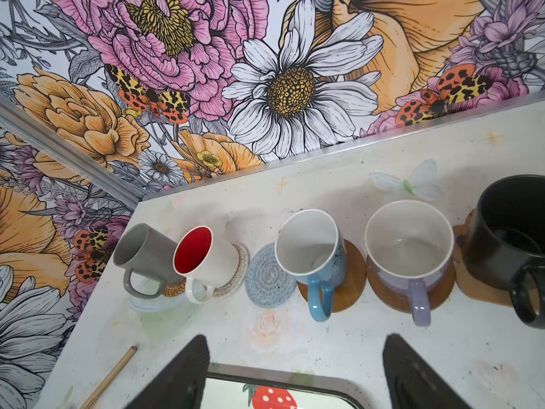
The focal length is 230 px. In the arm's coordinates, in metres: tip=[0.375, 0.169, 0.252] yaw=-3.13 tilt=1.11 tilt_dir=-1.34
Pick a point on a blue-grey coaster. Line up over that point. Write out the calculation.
Blue-grey coaster: pixel (266, 280)
Spot straight below the gripper: (374, 371)
Offset right in the picture ≈ -0.156 m
Offset up in the picture ≈ 0.130 m
Picture right, in the arm's axes = (cos(yaw), sin(yaw)) = (cos(-3.13), sin(-3.13)) = (-1.000, -0.012)
Picture up, in the arm's axes = (-sin(yaw), cos(yaw)) = (0.012, -1.000)
Move = offset right · picture right + offset up · picture up = -0.156 · (-1.000, -0.012) + 0.130 · (0.012, -1.000) = (0.158, -0.128) m
Target = tip + move = (0.375, 0.169) + (0.158, -0.128) = (0.533, 0.041) m
Length of the move = √(0.158² + (-0.128)²) = 0.203 m
Lined up before moving (within 0.02 m)? 0.203 ≥ 0.02, so no
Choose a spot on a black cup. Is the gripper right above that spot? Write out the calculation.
Black cup: pixel (534, 227)
Spot straight below the gripper: (374, 371)
Offset right in the picture ≈ 0.200 m
Offset up in the picture ≈ 0.120 m
Picture right, in the arm's axes = (cos(yaw), sin(yaw)) = (cos(-3.13), sin(-3.13)) = (-1.000, -0.012)
Picture up, in the arm's axes = (-sin(yaw), cos(yaw)) = (0.012, -1.000)
Move = offset right · picture right + offset up · picture up = 0.200 · (-1.000, -0.012) + 0.120 · (0.012, -1.000) = (-0.199, -0.122) m
Target = tip + move = (0.375, 0.169) + (-0.199, -0.122) = (0.176, 0.047) m
Length of the move = √((-0.199)² + (-0.122)²) = 0.233 m
Lined up (within 0.02 m)? 0.233 ≥ 0.02, so no
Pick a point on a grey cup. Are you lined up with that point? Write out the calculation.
Grey cup: pixel (145, 255)
Spot straight below the gripper: (374, 371)
Offset right in the picture ≈ -0.344 m
Offset up in the picture ≈ 0.168 m
Picture right, in the arm's axes = (cos(yaw), sin(yaw)) = (cos(-3.13), sin(-3.13)) = (-1.000, -0.012)
Picture up, in the arm's axes = (-sin(yaw), cos(yaw)) = (0.012, -1.000)
Move = offset right · picture right + offset up · picture up = -0.344 · (-1.000, -0.012) + 0.168 · (0.012, -1.000) = (0.346, -0.164) m
Target = tip + move = (0.375, 0.169) + (0.346, -0.164) = (0.721, 0.005) m
Length of the move = √(0.346² + (-0.164)²) = 0.383 m
Lined up (within 0.02 m)? 0.383 ≥ 0.02, so no
